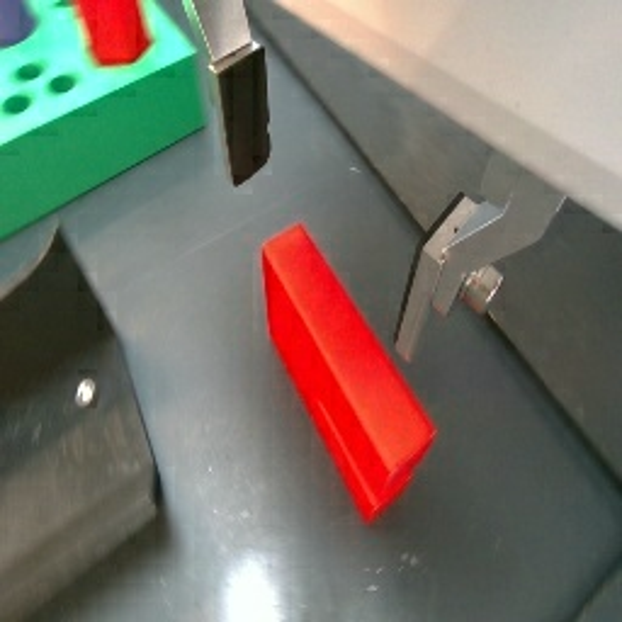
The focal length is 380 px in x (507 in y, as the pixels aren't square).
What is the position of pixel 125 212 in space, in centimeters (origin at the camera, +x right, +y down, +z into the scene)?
(-13.6, -5.6, 28.6)

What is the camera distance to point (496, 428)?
0.21 m

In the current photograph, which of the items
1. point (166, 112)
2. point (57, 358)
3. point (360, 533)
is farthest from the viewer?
point (166, 112)

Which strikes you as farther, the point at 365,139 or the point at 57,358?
the point at 365,139

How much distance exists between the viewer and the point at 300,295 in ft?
0.57

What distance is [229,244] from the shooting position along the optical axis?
272mm

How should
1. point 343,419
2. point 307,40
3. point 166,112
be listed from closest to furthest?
point 343,419
point 166,112
point 307,40

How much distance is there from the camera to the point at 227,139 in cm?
15.7

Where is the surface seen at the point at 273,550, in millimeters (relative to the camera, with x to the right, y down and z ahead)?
(-15, 88, 185)

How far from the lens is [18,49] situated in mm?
292

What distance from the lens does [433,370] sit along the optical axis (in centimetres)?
22.8

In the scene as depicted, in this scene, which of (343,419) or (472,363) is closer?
(343,419)

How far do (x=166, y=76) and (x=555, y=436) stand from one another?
0.32 metres

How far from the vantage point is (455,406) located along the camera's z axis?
218 mm

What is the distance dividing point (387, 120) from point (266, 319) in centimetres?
15.3

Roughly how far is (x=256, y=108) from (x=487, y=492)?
182 millimetres

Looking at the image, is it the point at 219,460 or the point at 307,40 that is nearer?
the point at 219,460

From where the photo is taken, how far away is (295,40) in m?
0.36

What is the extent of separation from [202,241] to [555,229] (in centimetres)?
22.4

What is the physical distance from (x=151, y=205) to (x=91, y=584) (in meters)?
0.19

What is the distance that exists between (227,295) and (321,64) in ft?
0.64

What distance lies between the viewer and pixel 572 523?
0.19 metres

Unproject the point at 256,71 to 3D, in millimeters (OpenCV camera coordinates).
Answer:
(-19, -71, 149)
